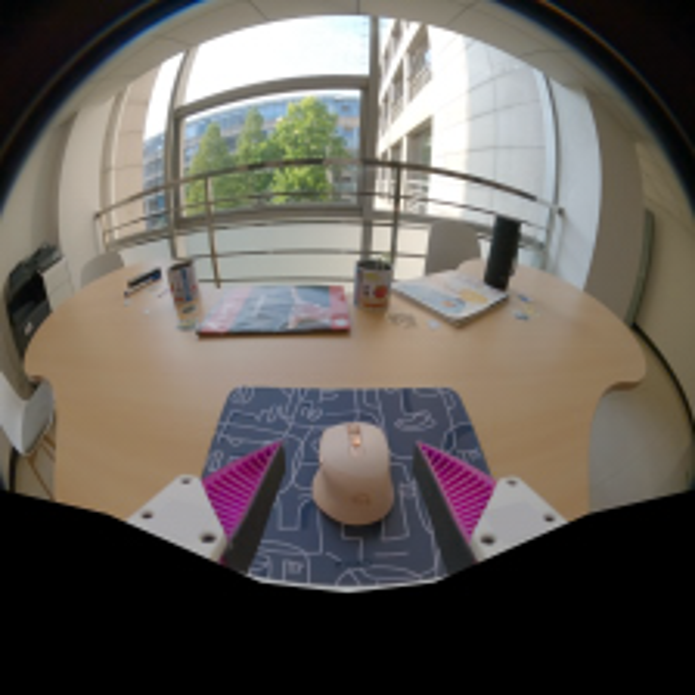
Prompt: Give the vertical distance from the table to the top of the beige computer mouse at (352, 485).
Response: 4.9 cm

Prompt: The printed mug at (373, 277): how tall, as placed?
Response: 8.4 cm

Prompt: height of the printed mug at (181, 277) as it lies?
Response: 8.5 cm

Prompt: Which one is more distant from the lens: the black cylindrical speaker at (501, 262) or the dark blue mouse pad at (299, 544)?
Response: The black cylindrical speaker

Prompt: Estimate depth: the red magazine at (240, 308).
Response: 51.5 cm

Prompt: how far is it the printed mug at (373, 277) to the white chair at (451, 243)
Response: 109.0 cm

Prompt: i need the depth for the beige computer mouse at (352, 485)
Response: 19.7 cm

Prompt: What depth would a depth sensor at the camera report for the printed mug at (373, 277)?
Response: 50.3 cm

